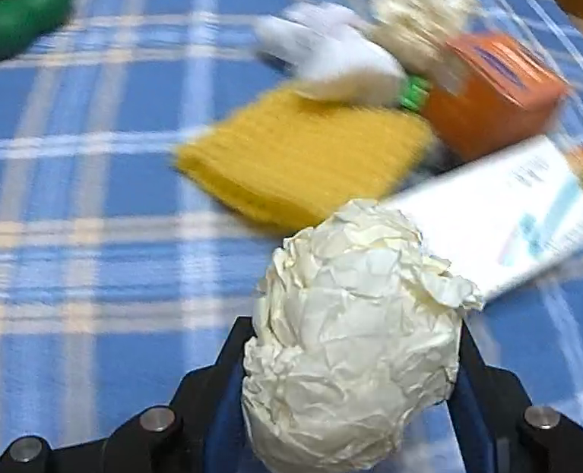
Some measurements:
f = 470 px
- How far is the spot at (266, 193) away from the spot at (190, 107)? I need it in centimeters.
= 8.3
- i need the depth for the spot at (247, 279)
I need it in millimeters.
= 178
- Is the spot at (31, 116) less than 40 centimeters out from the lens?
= Yes
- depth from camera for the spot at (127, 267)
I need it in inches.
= 6.9
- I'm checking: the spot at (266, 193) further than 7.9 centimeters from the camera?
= Yes
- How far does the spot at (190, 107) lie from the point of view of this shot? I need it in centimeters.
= 22.2
